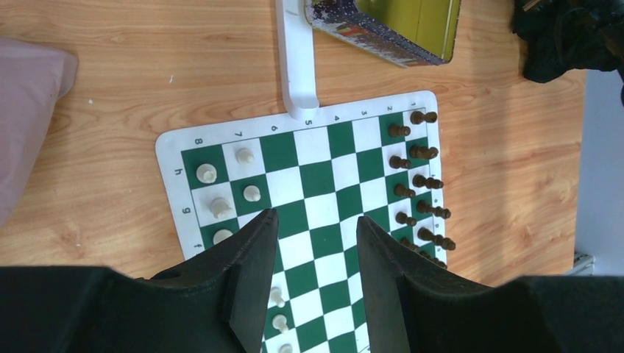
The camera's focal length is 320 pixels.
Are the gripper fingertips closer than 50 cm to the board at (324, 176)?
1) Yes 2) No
1) Yes
